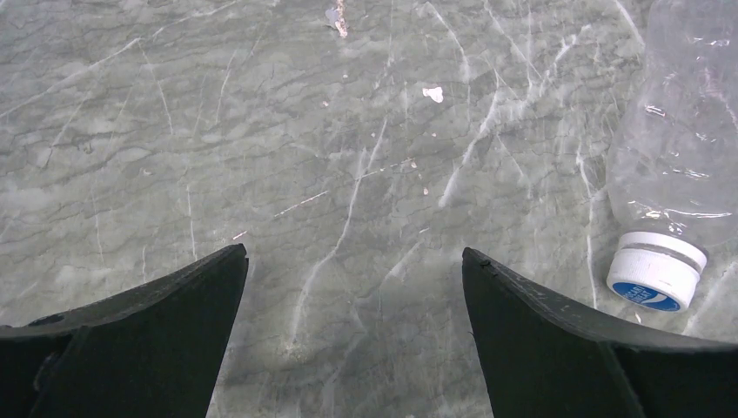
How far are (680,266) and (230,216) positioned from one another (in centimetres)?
19.7

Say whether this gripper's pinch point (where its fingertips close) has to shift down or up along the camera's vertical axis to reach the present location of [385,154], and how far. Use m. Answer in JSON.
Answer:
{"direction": "up", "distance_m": 0.048}

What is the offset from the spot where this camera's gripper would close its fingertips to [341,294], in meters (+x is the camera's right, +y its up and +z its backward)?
(-0.006, -0.021, -0.024)

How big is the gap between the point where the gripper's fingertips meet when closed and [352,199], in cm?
4.7

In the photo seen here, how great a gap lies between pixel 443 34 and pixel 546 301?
193 millimetres

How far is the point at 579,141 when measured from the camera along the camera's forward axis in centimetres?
21.2

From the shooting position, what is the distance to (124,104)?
0.657ft

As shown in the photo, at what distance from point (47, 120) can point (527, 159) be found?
256mm

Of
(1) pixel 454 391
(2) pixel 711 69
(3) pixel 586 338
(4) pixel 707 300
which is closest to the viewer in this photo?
(3) pixel 586 338

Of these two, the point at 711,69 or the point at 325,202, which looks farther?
the point at 711,69

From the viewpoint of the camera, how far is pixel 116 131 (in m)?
0.194

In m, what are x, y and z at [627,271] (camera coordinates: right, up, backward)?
(0.110, -0.025, -0.158)

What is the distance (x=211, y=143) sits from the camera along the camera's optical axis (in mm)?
196

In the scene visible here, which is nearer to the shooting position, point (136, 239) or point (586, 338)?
point (586, 338)

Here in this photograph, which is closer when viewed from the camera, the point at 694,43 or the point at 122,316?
the point at 122,316

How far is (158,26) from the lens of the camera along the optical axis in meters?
0.220

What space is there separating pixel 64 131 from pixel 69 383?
182mm

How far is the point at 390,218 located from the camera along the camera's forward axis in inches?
7.40

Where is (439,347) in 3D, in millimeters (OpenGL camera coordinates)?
(32, -61, -168)

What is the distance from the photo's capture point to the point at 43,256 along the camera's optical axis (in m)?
0.170

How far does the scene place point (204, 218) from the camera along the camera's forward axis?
0.595ft

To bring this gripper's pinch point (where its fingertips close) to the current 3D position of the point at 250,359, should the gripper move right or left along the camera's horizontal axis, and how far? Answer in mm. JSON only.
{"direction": "left", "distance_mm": 45}

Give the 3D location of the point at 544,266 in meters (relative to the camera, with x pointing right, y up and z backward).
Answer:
(0.087, -0.027, -0.185)

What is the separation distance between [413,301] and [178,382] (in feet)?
0.343

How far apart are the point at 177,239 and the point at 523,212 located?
17.2 centimetres

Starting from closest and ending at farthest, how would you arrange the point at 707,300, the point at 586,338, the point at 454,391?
1. the point at 586,338
2. the point at 454,391
3. the point at 707,300

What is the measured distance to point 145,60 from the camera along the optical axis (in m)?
0.211
